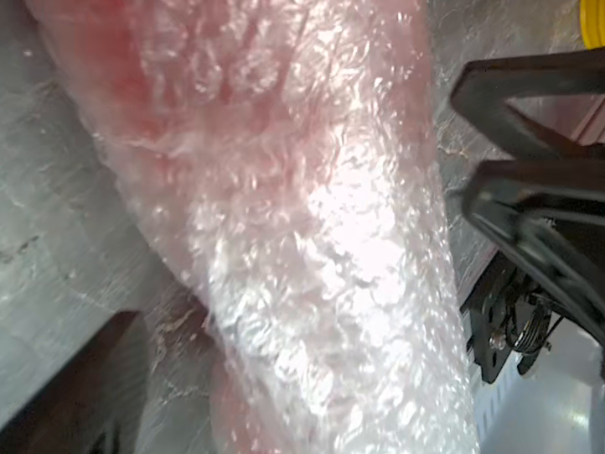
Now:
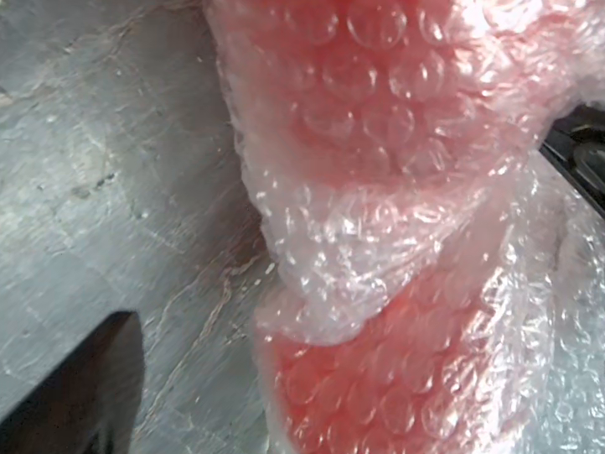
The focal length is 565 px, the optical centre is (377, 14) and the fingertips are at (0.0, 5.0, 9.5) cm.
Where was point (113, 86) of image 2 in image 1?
[37, 145]
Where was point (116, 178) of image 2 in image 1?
[41, 239]
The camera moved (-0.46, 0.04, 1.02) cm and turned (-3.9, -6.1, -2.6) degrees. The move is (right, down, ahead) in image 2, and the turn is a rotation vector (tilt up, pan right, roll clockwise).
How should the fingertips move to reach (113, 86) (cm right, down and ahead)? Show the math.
In image 1: (37, 145)
Lens distortion: small
Without the rotation = (37, 145) rotated by (3.9, 6.1, 2.6) degrees = (113, 86)
Parallax in x = 113 - 113 = 0 px, too small to triangulate
Estimated depth ≈ 15.0 cm
Right of the camera = (x - centre x) · depth / focal length = (113 - 377) · 15.0 / 565 = -7.0 cm
Down from the camera = (y - centre y) · depth / focal length = (86 - 14) · 15.0 / 565 = 1.9 cm
Offset = (right, down, depth) - fingertips = (-7.0, 1.9, 15.0) - (0.0, 5.0, 9.5) = (-7.0, -3.1, 5.5) cm
Between the fingers? no
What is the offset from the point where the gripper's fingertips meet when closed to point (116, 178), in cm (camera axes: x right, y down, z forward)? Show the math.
In image 1: (41, 239)
Lens distortion: small
Without the rotation = (41, 239) rotated by (3.9, 6.1, 2.6) degrees = (116, 172)
Parallax in y = 172 - 178 = -6 px, too small to triangulate
Estimated depth ≈ 15.6 cm
Right of the camera ≈ -7.2 cm
Down from the camera ≈ 4.2 cm
Offset = (right, down, depth) - fingertips = (-7.2, 4.2, 15.6) - (0.0, 5.0, 9.5) = (-7.2, -0.8, 6.1) cm
Between the fingers? no
